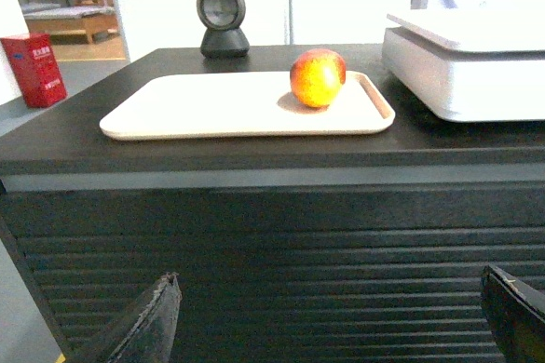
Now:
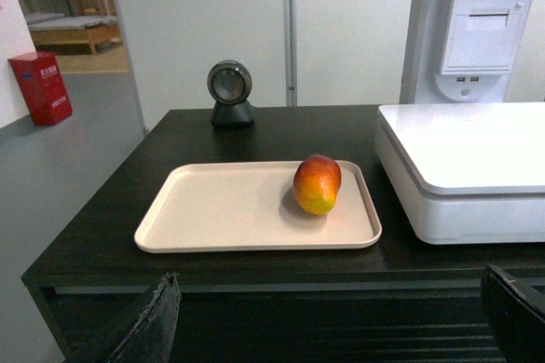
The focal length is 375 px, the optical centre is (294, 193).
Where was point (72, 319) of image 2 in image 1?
[26, 222]
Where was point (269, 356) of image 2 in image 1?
[261, 269]
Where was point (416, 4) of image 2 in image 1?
out of view
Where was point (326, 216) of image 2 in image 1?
[328, 109]
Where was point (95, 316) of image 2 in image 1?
[54, 218]
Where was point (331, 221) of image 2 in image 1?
[333, 112]
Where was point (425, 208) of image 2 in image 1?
[448, 75]
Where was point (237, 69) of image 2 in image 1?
out of view
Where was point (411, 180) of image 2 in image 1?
[429, 53]
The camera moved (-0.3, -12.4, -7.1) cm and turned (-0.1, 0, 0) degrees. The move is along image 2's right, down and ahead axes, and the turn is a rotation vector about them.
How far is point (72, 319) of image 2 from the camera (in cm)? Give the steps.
Match in image 1: (26, 222)
Lens distortion: small
Corrected for the turn = (26, 222) rotated by (0.1, 0, 0) degrees = (26, 221)
Parallax in y = 221 − 319 = -98 px
Pixels from centre = 221 − 193 = 28 px
Depth = (focal length × move down − pixels from centre × move ahead) / parallax = (375 × (-12.4) − 28 × (-7.1)) / (-98) = (-4650 − (-198.8)) / (-98) = -4451.2 / (-98) = 45.4 cm
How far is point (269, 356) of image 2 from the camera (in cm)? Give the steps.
Match in image 1: (261, 269)
Lens distortion: small
Corrected for the turn = (261, 269) rotated by (0.1, 0, 0) degrees = (261, 268)
Parallax in y = 268 − 356 = -88 px
Pixels from centre = 268 − 193 = 75 px
Depth = (focal length × move down − pixels from centre × move ahead) / parallax = (375 × (-12.4) − 75 × (-7.1)) / (-88) = (-4650 − (-532.5)) / (-88) = -4117.5 / (-88) = 46.8 cm
